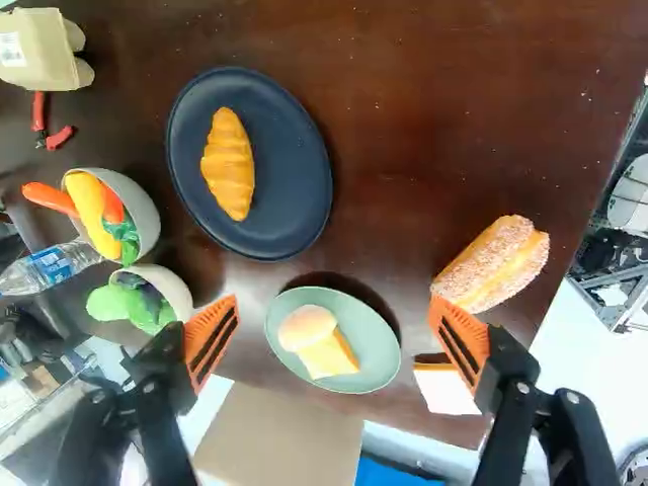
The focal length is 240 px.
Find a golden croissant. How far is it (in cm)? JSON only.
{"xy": [228, 165], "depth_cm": 30.0}
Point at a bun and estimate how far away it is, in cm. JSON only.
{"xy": [306, 326], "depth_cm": 37.2}
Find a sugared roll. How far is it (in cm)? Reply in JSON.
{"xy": [486, 265], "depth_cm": 24.8}
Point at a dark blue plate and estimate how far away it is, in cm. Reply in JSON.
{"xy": [295, 172], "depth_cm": 31.6}
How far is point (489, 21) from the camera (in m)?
0.21
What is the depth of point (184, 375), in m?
0.12
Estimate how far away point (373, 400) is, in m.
0.48
